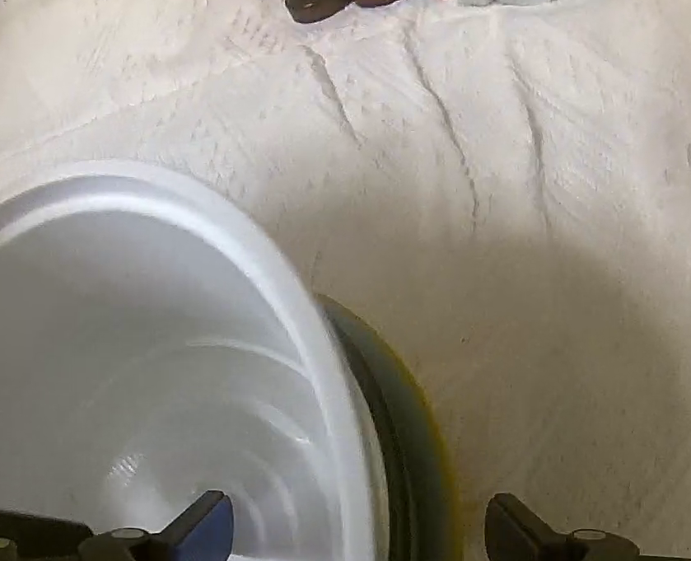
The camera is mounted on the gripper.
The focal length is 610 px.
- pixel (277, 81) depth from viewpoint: 34.1 centimeters
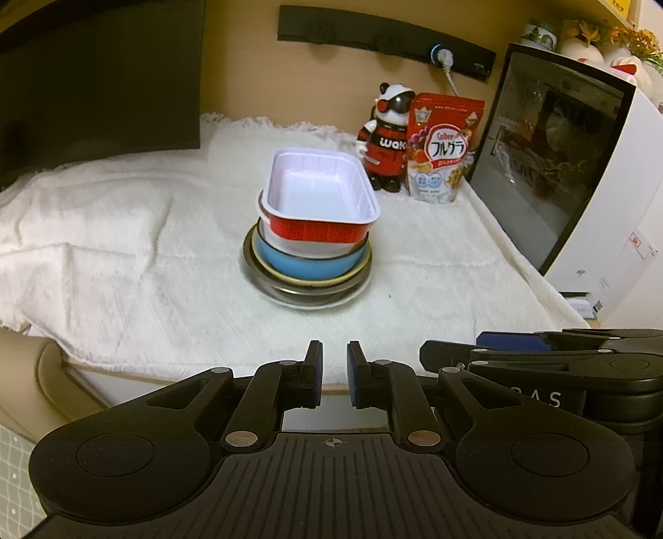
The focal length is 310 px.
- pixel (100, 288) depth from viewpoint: 38.1 centimeters
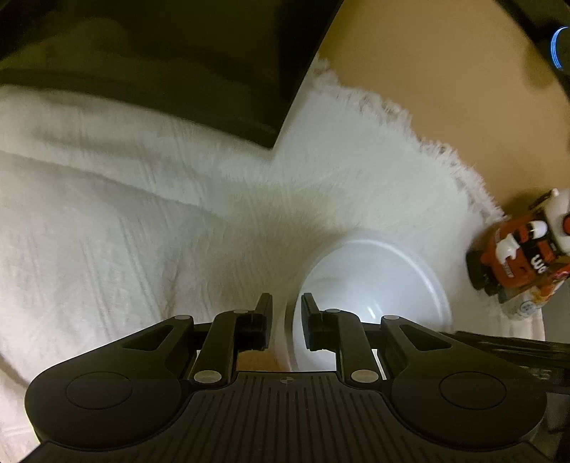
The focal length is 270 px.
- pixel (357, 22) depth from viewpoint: 19.6 centimeters
